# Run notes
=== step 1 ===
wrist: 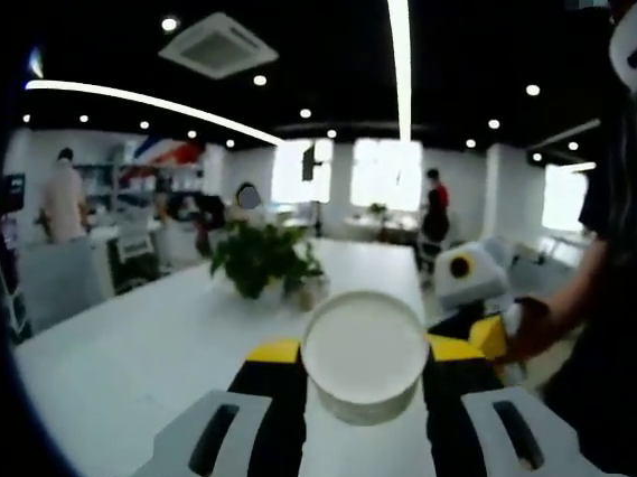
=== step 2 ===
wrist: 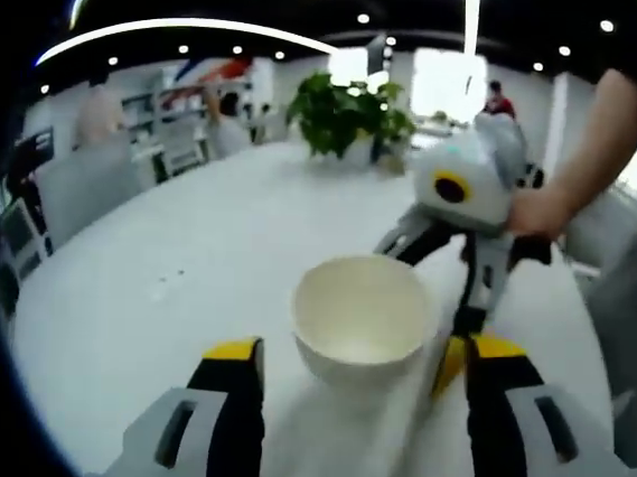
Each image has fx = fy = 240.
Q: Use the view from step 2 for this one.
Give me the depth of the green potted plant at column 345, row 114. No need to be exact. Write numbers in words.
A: Fifty-five centimetres
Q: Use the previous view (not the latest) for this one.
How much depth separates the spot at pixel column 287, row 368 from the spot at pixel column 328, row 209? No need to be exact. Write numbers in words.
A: Five hundred thirty-seven centimetres
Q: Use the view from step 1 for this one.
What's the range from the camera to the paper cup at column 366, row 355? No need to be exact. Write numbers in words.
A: Eight centimetres
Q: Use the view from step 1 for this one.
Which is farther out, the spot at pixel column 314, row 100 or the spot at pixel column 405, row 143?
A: The spot at pixel column 405, row 143
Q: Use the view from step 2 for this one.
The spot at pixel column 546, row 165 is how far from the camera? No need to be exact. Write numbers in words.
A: Two hundred eighty-six centimetres
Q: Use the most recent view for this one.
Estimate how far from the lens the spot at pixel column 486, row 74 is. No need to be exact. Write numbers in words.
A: Two hundred ninety-nine centimetres
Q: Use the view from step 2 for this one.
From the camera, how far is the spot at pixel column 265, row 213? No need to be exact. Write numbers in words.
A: Forty-six centimetres
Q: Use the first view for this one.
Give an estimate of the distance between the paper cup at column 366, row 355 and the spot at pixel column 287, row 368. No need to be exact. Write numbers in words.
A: Three centimetres
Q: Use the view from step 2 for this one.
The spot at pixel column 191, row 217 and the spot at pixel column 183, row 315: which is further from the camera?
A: The spot at pixel column 191, row 217
